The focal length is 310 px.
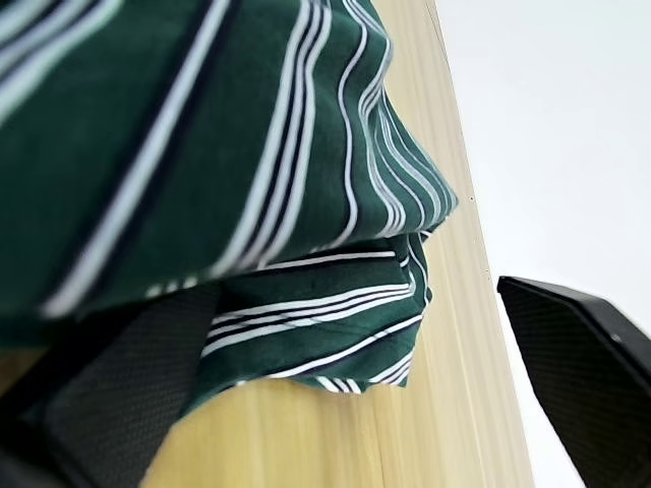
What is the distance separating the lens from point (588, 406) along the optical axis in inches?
2.49

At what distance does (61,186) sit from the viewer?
0.064 m

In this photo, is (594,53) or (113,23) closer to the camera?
(113,23)

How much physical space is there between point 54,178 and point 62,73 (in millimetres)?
25

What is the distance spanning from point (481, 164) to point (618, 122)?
0.216 metres

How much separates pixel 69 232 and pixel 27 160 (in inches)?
0.72

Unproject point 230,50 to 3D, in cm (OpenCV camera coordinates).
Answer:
(-2.8, -5.8, 8.5)

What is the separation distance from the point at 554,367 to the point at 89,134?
4.64 inches

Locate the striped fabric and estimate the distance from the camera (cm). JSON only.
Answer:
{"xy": [203, 153], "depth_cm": 8.0}

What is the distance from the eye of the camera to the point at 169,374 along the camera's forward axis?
0.247 feet

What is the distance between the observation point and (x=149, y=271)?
68mm

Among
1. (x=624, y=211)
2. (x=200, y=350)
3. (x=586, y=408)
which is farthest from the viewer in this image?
(x=624, y=211)

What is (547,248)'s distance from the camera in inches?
22.35

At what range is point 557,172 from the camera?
56.1 centimetres

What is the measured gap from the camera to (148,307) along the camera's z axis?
69mm

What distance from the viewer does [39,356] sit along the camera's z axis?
80 millimetres

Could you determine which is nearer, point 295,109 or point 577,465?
point 577,465

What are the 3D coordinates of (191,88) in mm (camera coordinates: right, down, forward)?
(-35, -43, 77)
